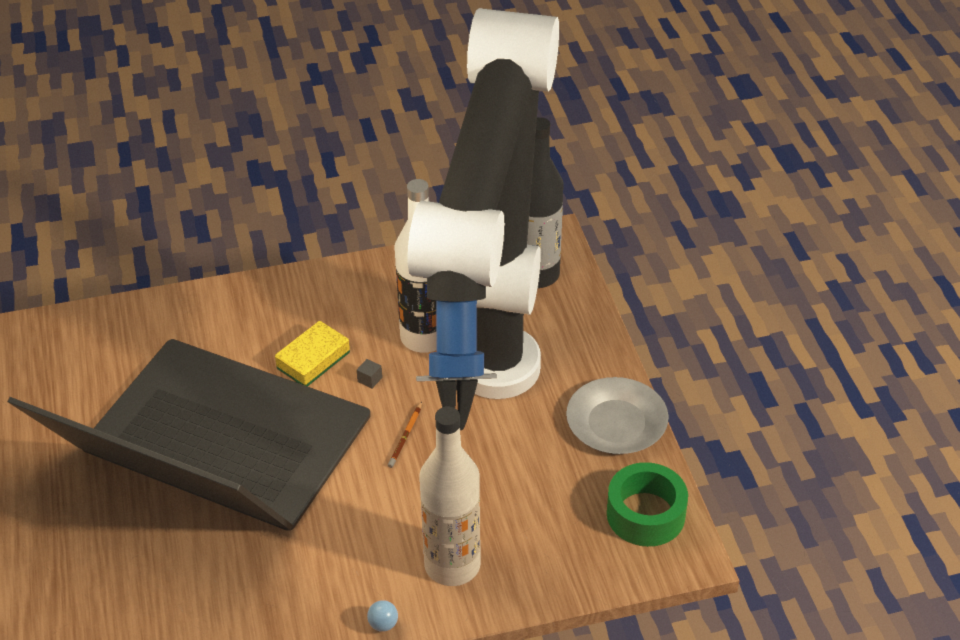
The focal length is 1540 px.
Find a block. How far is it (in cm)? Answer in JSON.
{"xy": [369, 373], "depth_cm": 229.0}
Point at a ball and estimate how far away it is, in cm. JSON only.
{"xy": [382, 615], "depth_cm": 197.8}
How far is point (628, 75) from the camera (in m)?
3.857
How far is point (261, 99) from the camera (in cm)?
379.9
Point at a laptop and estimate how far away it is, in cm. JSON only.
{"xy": [221, 432], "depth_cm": 223.0}
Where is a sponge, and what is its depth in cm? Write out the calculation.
Position in the image: (312, 353)
Endpoints: (286, 374), (338, 332)
Size in pixels = sqrt((338 - 286)**2 + (374 - 332)**2) = 67 px
Actual size ~ 10.4 cm
Distance = focal length * actual size / size in pixels = 1540 * 10.4 / 67 = 239.0 cm
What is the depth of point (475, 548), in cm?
202.2
